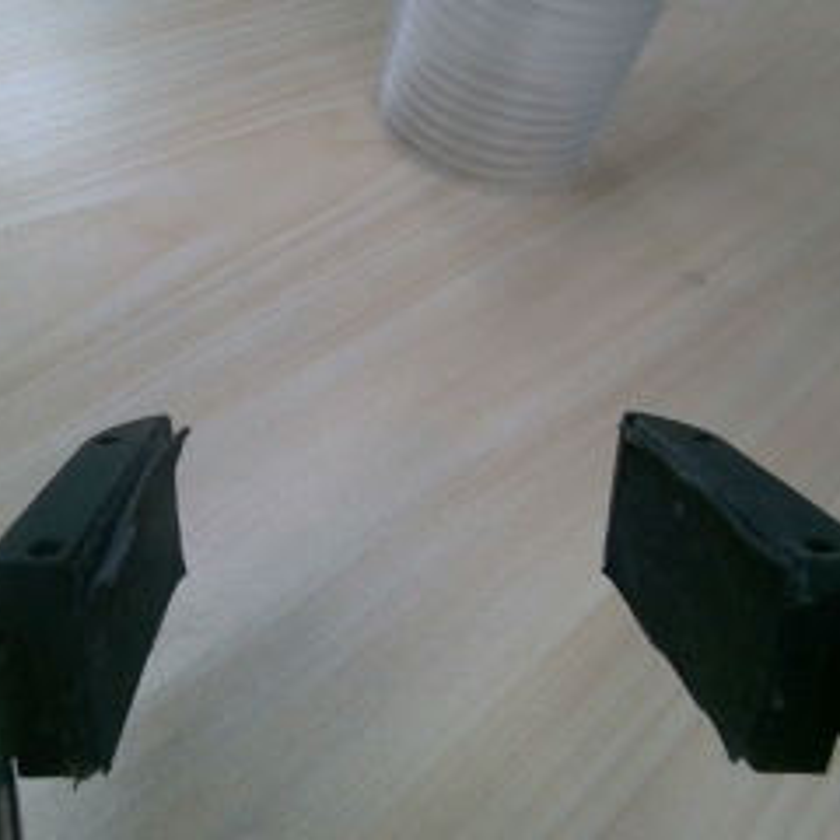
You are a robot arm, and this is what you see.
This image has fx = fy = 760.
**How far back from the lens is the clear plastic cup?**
around 0.204 meters

